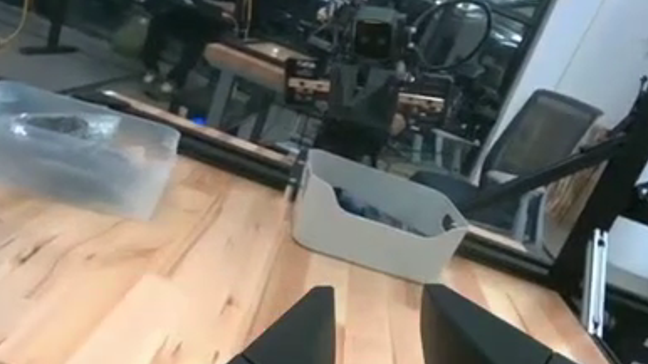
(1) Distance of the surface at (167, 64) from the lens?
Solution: The camera is 4.42 meters from the surface at (167, 64).
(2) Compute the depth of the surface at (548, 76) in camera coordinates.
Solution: Looks like 3.99 meters.
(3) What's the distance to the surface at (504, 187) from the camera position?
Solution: Somewhere near 0.74 meters.
